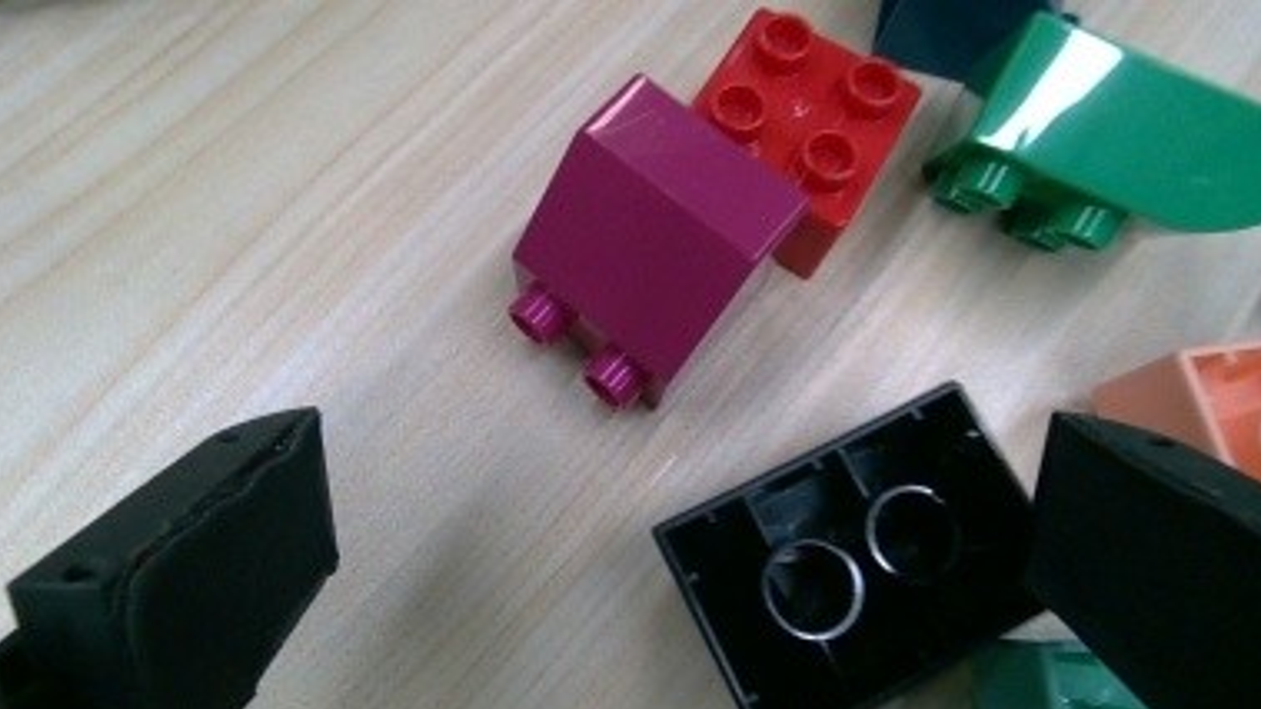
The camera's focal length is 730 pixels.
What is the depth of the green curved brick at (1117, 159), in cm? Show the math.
Physical size ≈ 4.3 cm
Opposite edges: (979, 98), (1259, 223)
Size in the image = sqrt((1259 - 979)^2 + (223 - 98)^2) = 307 px
Depth = focal length * physical size / size in the image = 730 * 4.3 / 307 = 10.2 cm
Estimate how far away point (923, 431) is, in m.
0.10
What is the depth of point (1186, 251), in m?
0.14
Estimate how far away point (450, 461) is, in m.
0.12
